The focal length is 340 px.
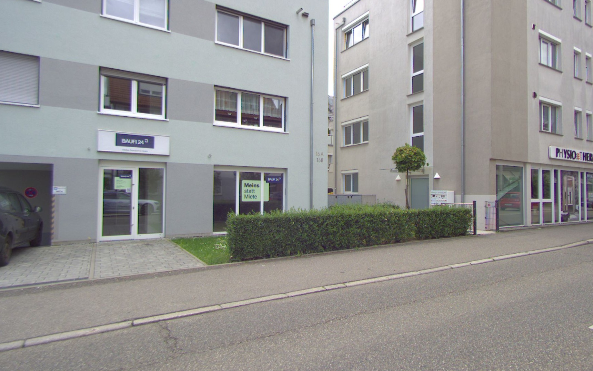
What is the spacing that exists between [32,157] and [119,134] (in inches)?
86.2

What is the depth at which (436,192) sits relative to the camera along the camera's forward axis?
13763 mm

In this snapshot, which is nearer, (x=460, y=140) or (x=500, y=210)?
(x=460, y=140)

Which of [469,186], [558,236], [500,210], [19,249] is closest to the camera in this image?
[19,249]

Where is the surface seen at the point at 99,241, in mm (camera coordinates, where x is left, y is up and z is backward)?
(5752, -1568, -10018)

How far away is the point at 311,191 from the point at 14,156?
9.35 metres

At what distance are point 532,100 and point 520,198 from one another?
400 centimetres

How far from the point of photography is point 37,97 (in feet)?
30.3

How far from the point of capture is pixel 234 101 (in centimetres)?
1227

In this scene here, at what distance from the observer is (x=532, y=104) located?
46.1 ft

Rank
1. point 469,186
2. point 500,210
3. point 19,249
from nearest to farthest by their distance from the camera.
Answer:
1. point 19,249
2. point 469,186
3. point 500,210

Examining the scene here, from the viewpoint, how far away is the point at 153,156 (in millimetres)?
10732

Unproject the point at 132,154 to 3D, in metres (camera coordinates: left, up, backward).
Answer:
(5.00, 0.90, -10.42)

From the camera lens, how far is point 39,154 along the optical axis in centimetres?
930

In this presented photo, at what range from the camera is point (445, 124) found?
13934mm

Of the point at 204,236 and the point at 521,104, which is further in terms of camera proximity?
the point at 521,104

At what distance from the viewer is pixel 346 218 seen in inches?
338

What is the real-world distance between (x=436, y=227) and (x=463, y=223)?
4.16 ft

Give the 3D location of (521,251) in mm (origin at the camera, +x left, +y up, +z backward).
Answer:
(-5857, -1643, -8751)

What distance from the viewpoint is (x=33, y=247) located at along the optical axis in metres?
8.69

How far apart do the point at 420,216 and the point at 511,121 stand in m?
6.77

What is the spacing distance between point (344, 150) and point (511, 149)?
8.69 meters

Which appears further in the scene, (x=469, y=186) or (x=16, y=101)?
(x=469, y=186)
